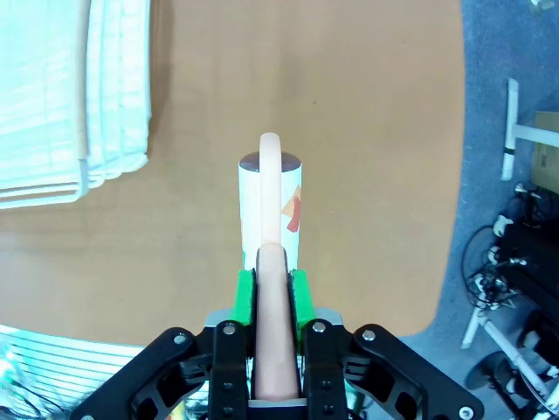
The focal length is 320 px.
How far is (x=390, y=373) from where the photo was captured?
0.10 meters

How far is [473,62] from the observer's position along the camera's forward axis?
105.0 centimetres

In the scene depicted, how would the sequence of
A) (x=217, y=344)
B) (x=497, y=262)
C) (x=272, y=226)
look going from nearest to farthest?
(x=217, y=344) < (x=272, y=226) < (x=497, y=262)

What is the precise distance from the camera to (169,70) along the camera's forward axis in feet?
1.04

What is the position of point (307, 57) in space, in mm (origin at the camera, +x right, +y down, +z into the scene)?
(31, -179, 327)

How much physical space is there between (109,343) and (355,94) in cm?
51.0

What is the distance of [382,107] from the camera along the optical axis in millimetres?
352

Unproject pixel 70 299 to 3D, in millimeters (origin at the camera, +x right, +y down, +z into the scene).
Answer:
(-325, 130, 402)

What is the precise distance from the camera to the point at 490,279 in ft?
4.43

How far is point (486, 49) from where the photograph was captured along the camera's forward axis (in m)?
1.03

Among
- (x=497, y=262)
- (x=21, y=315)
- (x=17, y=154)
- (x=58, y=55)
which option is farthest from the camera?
(x=497, y=262)

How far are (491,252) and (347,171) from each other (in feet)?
4.52

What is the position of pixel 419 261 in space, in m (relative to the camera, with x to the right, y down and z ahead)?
(0.203, 0.066, 0.425)

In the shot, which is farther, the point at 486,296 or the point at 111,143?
the point at 486,296

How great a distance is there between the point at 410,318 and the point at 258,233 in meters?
0.37

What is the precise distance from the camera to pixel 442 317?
4.691 ft

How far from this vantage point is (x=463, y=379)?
5.345 feet

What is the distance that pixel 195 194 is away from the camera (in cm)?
36.8

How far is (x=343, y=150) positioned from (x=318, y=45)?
129 millimetres

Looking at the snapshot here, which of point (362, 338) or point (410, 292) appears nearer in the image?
point (362, 338)

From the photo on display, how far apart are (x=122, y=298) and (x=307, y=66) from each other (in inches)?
15.51

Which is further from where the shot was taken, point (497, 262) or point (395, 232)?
point (497, 262)

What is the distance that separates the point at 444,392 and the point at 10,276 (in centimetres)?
58.8
